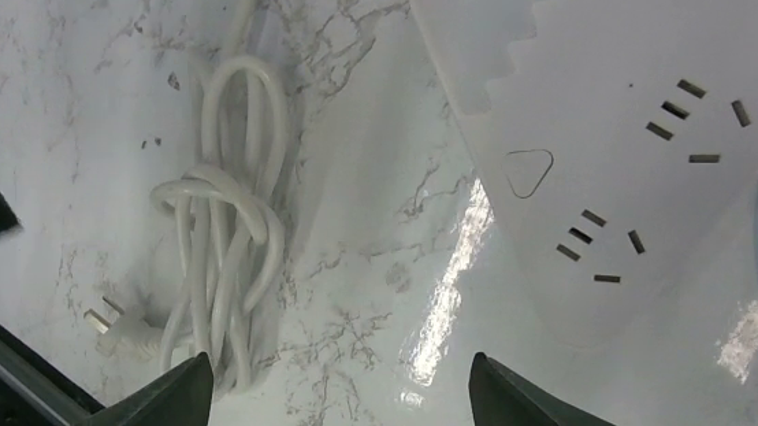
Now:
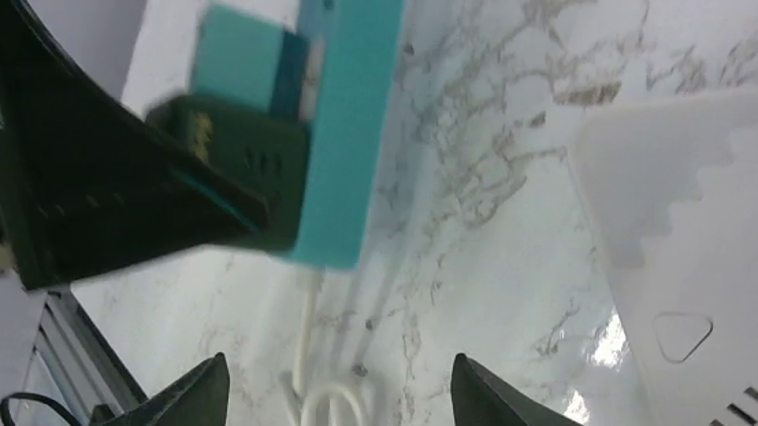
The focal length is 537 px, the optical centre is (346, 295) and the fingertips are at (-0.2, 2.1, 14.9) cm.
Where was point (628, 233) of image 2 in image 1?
[475, 79]
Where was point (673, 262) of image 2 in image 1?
[517, 101]
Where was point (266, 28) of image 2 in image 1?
out of view
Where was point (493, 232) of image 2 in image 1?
[349, 99]
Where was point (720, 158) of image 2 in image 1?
out of view
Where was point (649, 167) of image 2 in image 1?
[488, 5]
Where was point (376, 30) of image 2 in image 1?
out of view
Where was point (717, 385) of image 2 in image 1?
[559, 213]
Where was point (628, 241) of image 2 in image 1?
[475, 87]
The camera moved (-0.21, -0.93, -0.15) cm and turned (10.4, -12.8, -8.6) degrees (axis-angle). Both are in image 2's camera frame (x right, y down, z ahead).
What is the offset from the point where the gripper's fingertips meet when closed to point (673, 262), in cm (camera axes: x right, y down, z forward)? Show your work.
Match in image 1: (517, 101)
Lens distortion: small
Corrected for the turn = (517, 101) rotated by (-10.4, 12.8, 8.6) degrees = (673, 229)
Disparity in y = 229 - 262 = -33 px
Pixels from centre = 229 - 295 = -66 px
Depth = (focal length · move down - pixels from centre · move ahead) / disparity = (537 · (-0.93) - (-66) · (-0.15)) / (-33) = (-499.41 - 9.9) / (-33) = -509.31 / (-33) = 15.4 cm
Right of the camera = (x - centre x) · depth / focal length = (673 - 346) · 15.4 / 537 = 9.4 cm
Down from the camera = (y - centre y) · depth / focal length = (262 - 295) · 15.4 / 537 = -0.9 cm
From the fingertips = (right, down, depth) - fingertips = (9.4, -0.9, 15.4) - (-0.2, 2.1, 14.9) = (9.6, -3.0, 0.5) cm
Is that point where the fingertips would close? no
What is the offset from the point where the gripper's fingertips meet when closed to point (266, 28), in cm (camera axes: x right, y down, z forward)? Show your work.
Match in image 1: out of view, so can't triangulate
Depth by eye ≈ 22.7 cm
Right of the camera = (x - centre x) · depth / focal length = (266 - 346) · 22.7 / 537 = -3.4 cm
Down from the camera = (y - centre y) · depth / focal length = (28 - 295) · 22.7 / 537 = -11.3 cm
From the fingertips = (right, down, depth) - fingertips = (-3.4, -11.3, 22.7) - (-0.2, 2.1, 14.9) = (-3.2, -13.4, 7.8) cm
Is that point where the fingertips would close? no
